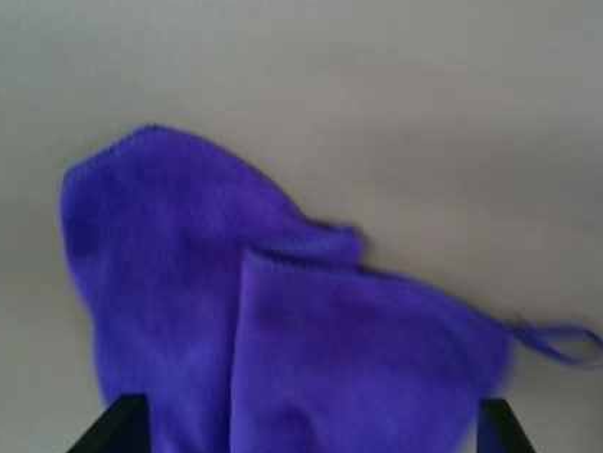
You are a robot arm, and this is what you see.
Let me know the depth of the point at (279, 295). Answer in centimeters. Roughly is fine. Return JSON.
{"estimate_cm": 24}

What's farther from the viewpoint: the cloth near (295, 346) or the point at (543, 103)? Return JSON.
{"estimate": "cloth near (295, 346)"}

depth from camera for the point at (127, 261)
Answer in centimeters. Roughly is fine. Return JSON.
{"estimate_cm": 26}

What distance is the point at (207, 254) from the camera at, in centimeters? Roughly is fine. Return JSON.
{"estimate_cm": 25}

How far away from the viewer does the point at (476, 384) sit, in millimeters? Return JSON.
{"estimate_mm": 262}

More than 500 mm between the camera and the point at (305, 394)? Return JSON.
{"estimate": false}

